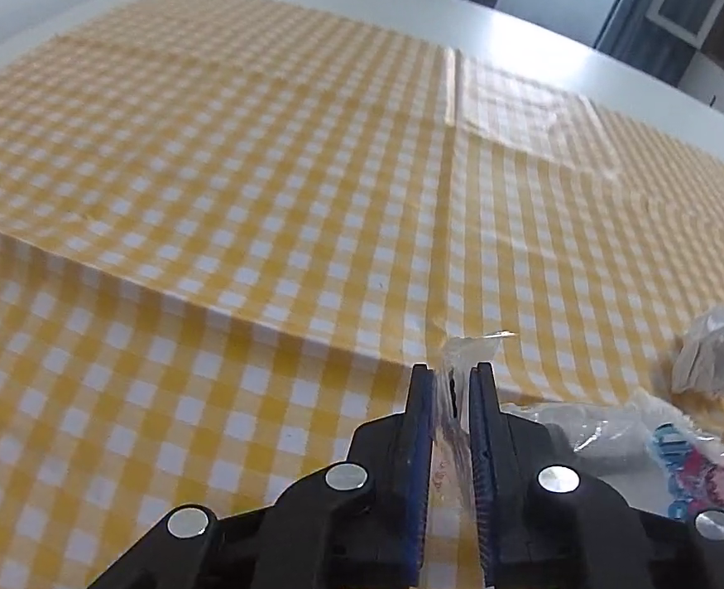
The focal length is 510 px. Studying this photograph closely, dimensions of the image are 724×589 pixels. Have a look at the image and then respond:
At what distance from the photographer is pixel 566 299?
0.963ft

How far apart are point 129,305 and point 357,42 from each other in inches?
17.30

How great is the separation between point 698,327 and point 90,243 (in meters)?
0.340

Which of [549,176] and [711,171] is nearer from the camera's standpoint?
[549,176]

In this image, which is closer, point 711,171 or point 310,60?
point 310,60

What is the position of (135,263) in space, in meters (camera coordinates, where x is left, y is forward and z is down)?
(0.110, 0.228, -0.013)

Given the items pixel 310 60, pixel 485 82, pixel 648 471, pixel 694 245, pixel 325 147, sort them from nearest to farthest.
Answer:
pixel 648 471 < pixel 325 147 < pixel 694 245 < pixel 310 60 < pixel 485 82

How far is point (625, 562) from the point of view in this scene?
0.191ft

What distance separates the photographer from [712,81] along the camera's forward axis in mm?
2152

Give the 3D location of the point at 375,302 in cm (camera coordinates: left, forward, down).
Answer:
(-0.7, 25.7, 0.4)

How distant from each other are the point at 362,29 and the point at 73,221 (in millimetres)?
459

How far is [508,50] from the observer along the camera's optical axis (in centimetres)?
66.3

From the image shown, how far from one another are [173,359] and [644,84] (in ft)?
3.136

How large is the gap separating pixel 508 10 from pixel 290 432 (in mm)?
3508

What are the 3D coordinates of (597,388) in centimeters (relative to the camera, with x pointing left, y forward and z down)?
(-12.3, 24.6, 5.2)

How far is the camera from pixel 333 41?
515mm

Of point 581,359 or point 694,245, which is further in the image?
point 694,245

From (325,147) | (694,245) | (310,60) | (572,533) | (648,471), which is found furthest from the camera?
(310,60)

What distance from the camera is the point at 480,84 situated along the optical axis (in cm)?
52.4

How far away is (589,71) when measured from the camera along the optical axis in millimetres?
720

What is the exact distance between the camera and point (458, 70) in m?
0.537

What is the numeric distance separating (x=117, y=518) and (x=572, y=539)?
0.155 metres

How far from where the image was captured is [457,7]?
800 millimetres
